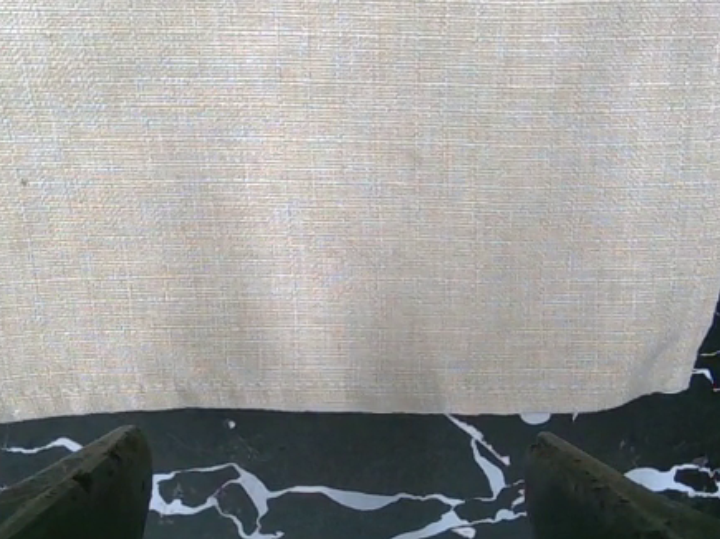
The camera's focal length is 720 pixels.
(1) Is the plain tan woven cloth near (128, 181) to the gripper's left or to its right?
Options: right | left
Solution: left
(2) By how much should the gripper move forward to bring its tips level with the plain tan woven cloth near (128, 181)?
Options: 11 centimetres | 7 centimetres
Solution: 7 centimetres
